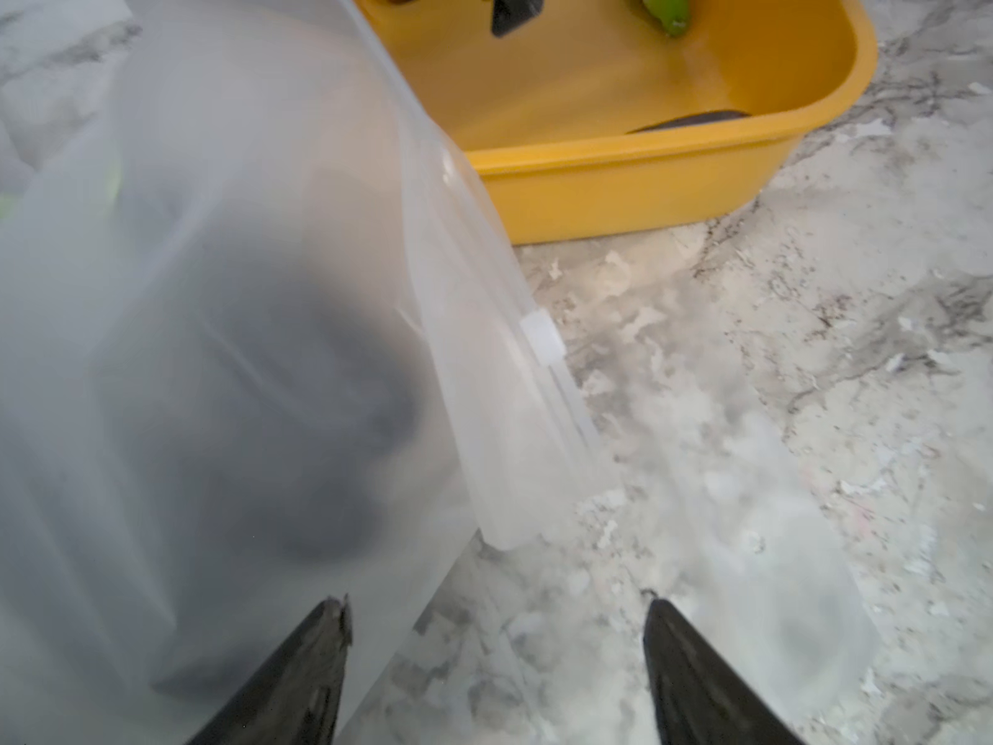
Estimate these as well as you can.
[request] How far must you still advance to be level with the yellow tub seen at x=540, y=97?
A: 65.9 cm
B: 40.7 cm
C: 25.2 cm
[reply] C: 25.2 cm
[request] How far is the yellow tub displaced sideways from the gripper fingers?
A: left 3.5 cm
B: right 3.5 cm
[reply] B: right 3.5 cm
[request] To get the yellow tub straight ahead of the gripper, up or down in its camera view?
A: down
B: up
[reply] B: up
